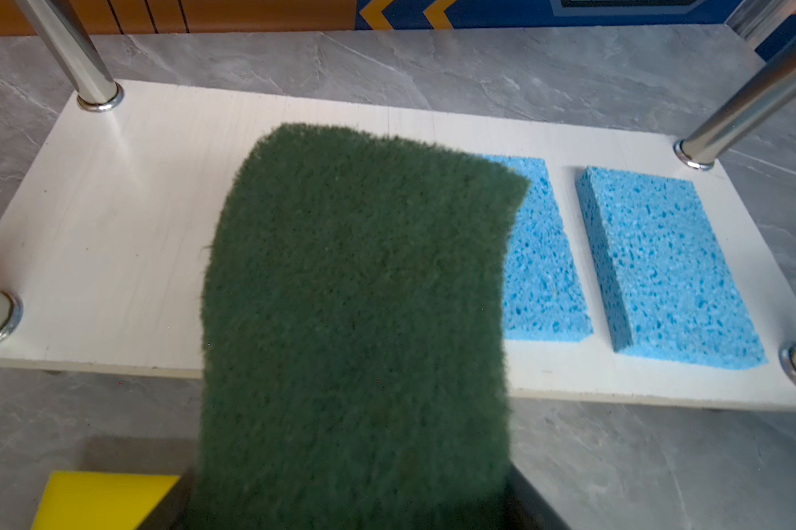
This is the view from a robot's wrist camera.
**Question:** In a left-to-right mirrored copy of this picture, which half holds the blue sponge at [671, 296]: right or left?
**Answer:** Left

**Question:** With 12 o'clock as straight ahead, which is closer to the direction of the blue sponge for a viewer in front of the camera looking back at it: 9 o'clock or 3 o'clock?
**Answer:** 9 o'clock

